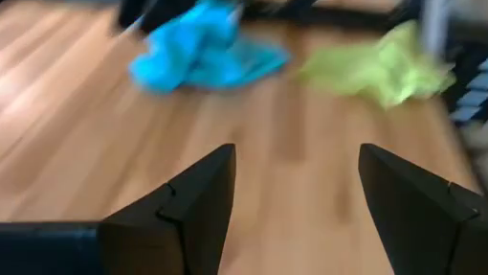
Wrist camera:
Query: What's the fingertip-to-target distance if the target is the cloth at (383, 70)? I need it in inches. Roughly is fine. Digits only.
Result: 14
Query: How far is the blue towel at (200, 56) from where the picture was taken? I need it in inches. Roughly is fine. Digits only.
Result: 16
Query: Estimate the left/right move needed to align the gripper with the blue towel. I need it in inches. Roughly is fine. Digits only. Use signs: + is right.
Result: -4
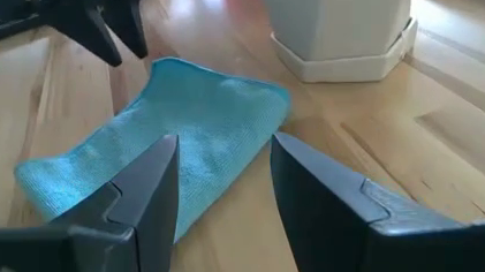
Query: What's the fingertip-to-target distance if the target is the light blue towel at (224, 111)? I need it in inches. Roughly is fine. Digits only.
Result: 8
